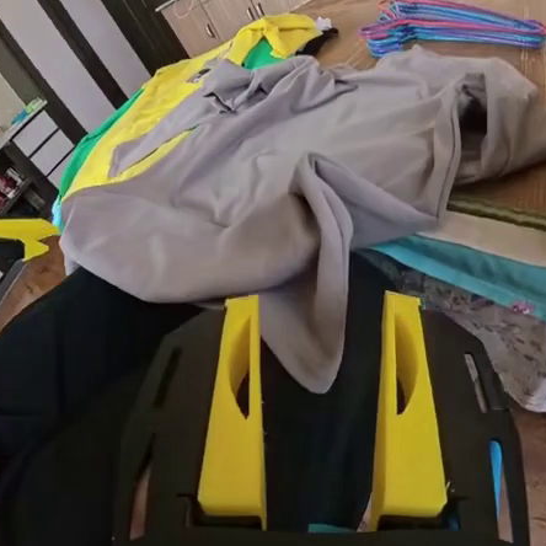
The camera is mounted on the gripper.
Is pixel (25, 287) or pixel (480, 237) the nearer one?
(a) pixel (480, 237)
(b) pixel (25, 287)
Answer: (a)
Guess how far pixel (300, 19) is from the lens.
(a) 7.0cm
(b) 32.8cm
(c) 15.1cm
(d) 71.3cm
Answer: (d)
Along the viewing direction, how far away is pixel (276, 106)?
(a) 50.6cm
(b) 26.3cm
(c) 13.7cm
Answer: (a)
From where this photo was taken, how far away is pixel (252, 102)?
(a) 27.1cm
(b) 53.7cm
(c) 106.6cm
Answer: (b)
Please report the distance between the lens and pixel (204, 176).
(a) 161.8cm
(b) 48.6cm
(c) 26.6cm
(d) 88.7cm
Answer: (b)
